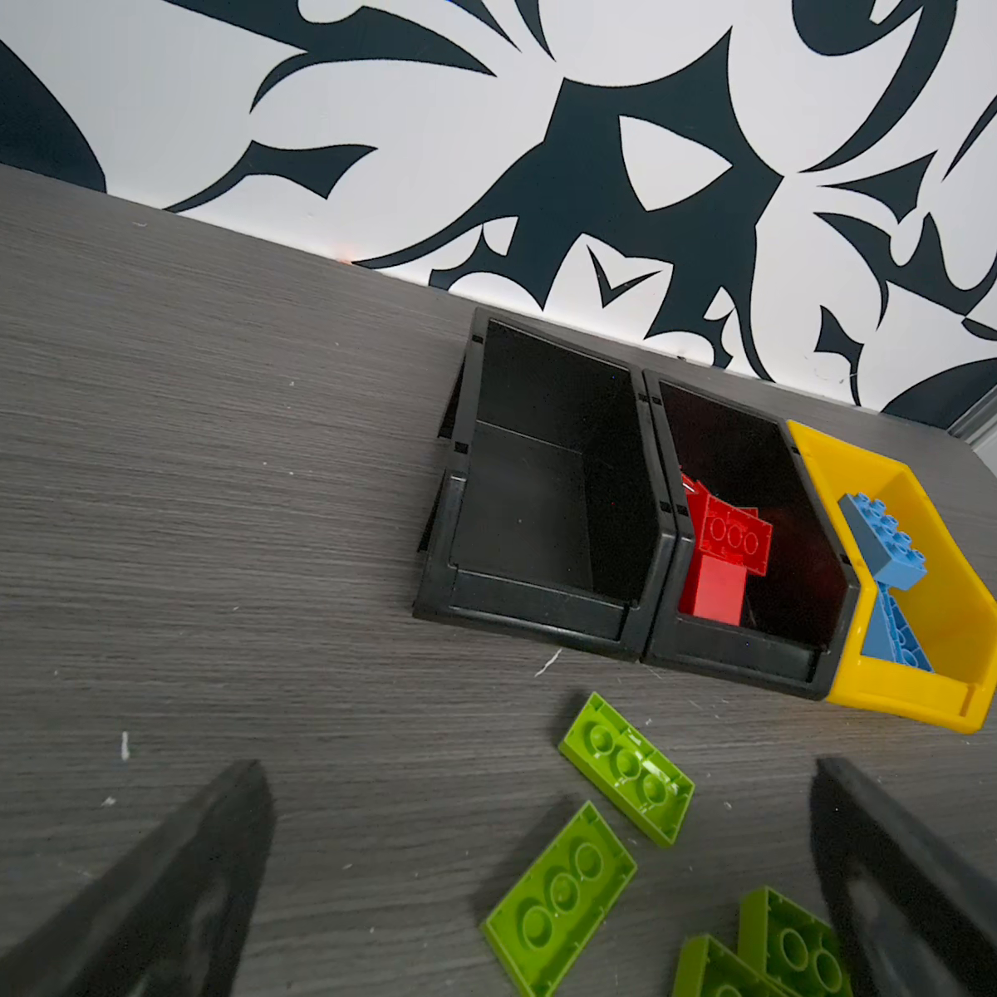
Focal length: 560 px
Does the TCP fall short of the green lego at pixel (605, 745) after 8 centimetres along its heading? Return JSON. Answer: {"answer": true}
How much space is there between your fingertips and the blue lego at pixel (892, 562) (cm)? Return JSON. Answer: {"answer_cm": 35.6}
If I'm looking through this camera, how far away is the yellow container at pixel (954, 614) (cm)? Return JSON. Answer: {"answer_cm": 37.8}
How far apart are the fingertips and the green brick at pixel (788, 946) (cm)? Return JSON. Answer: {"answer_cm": 23.3}
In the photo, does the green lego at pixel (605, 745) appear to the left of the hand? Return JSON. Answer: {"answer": false}
